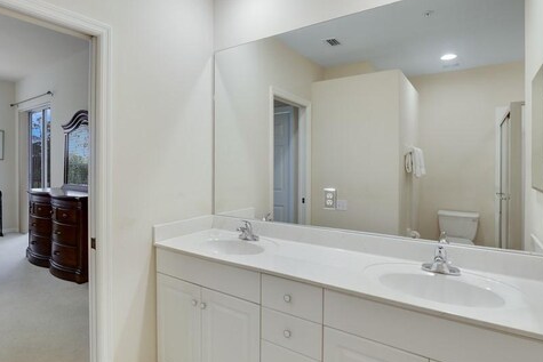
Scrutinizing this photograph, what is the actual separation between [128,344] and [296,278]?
1133mm

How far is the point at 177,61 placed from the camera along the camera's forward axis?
204cm

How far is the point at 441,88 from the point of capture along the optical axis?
5.69 ft

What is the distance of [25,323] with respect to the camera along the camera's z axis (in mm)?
2478

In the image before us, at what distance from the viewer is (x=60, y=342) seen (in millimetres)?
2276

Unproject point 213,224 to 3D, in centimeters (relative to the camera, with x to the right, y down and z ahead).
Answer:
(-45, 32, 238)

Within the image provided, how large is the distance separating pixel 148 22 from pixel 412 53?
1.52m

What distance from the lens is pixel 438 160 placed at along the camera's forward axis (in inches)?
68.6

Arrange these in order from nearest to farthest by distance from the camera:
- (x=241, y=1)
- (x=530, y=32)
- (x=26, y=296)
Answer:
(x=530, y=32), (x=241, y=1), (x=26, y=296)

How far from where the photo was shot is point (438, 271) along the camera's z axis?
1519 millimetres

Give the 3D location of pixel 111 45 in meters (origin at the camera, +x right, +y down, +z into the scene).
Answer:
(-0.87, -0.74, 1.63)

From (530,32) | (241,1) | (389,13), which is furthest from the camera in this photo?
(241,1)

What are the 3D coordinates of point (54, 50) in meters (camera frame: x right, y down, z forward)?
(-2.82, -1.69, 3.81)

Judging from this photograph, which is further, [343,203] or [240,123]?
[240,123]

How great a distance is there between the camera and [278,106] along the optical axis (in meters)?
2.21

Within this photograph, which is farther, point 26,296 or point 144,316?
point 26,296

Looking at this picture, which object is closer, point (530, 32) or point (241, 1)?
point (530, 32)

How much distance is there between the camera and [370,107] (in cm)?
189

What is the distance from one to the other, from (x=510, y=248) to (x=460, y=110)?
0.68 m

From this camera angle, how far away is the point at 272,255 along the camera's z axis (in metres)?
1.76

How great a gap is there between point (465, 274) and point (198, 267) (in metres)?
1.26

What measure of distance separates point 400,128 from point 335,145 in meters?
0.37

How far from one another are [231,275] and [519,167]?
1.41 metres
